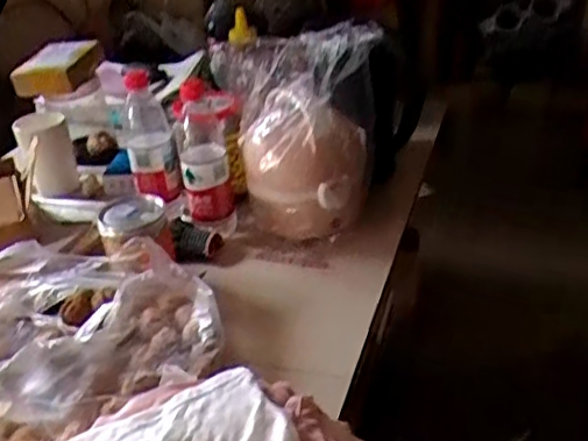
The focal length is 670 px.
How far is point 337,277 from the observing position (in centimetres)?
83.5

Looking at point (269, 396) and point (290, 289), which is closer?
point (269, 396)

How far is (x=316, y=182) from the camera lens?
0.858 metres

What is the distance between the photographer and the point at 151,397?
0.606 metres

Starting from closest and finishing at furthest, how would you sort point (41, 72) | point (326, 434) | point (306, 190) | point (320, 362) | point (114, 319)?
point (326, 434), point (114, 319), point (320, 362), point (306, 190), point (41, 72)

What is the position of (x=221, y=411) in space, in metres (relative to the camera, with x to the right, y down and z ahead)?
(-0.061, 0.163, 0.568)

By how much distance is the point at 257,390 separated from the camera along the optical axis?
58.4 cm

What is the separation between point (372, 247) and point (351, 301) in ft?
0.259

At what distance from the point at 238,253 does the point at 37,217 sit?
0.285 meters

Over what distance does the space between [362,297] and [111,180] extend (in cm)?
43.7

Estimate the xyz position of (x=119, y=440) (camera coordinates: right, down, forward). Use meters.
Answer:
(-0.142, 0.179, 0.544)

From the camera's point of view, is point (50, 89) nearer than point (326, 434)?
No

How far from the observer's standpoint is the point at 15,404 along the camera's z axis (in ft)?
1.944

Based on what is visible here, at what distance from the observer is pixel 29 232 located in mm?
865

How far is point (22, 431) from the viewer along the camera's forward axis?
0.602m

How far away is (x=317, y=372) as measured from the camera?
0.751 m

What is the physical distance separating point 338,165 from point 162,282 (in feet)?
0.962

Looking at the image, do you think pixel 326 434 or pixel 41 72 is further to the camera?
pixel 41 72

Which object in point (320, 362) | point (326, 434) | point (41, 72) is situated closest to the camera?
point (326, 434)

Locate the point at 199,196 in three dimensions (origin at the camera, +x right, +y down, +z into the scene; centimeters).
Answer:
(-12.5, -3.2, 88.6)

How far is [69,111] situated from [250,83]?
43.5 cm

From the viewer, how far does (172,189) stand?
951 millimetres

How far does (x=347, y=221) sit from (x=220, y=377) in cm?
32.8
